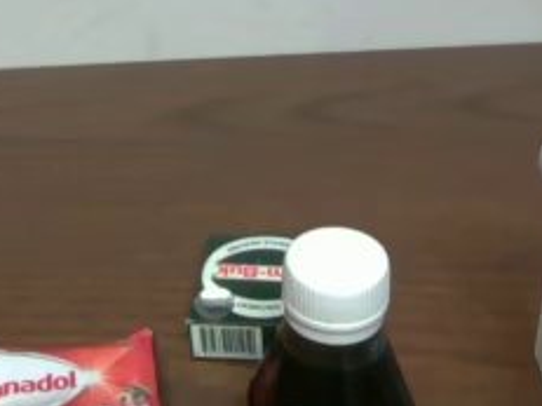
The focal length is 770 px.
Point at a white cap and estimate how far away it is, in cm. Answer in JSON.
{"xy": [334, 259], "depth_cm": 21.3}
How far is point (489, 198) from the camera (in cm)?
42.9
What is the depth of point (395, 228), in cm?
41.0
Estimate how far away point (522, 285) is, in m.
0.36
